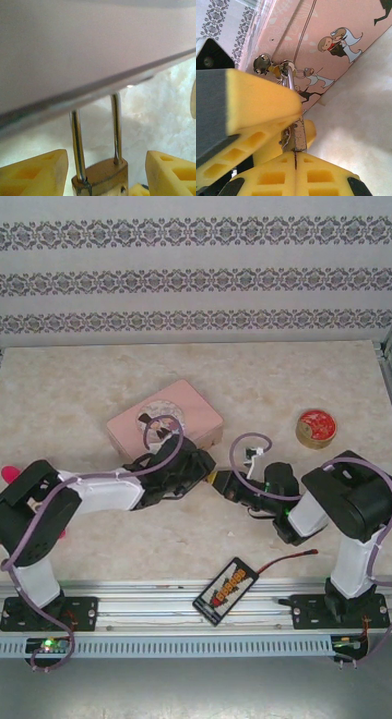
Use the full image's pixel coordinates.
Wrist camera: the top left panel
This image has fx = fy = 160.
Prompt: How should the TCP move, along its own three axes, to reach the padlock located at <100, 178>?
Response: You'd move 0.1 inches left, 0.1 inches down and 0.5 inches back.

